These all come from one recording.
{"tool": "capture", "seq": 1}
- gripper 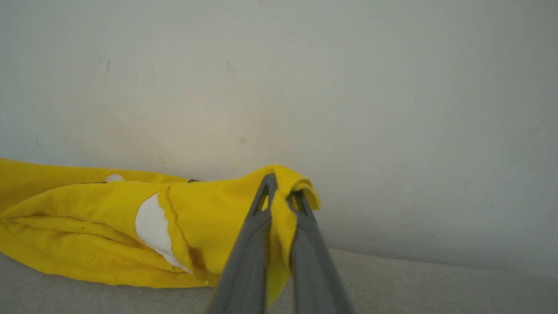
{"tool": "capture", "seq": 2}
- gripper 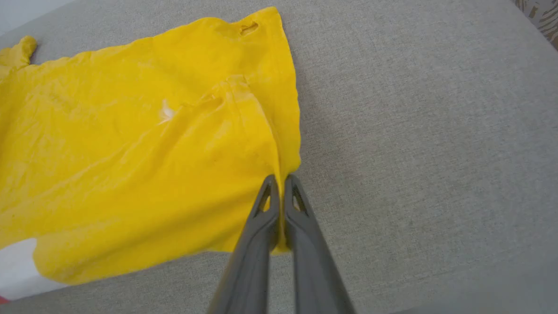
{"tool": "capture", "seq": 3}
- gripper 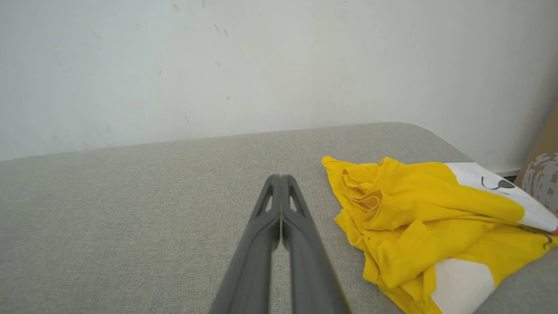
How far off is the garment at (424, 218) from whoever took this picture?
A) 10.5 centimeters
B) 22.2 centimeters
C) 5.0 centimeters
B
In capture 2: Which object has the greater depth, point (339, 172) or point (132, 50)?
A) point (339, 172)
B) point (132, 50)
B
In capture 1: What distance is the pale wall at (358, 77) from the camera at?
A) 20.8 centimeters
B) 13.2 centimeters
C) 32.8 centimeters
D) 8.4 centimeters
A
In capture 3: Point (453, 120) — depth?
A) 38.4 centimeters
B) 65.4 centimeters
B
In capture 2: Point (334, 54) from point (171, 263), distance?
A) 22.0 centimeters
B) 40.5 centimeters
A
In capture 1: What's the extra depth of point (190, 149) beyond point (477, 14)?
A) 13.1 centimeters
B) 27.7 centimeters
A
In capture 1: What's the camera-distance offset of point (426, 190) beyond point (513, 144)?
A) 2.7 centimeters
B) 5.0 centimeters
B
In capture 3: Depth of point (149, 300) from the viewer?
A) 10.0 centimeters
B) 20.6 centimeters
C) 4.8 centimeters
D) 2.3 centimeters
B
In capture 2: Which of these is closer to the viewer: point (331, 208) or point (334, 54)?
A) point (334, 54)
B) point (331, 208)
B
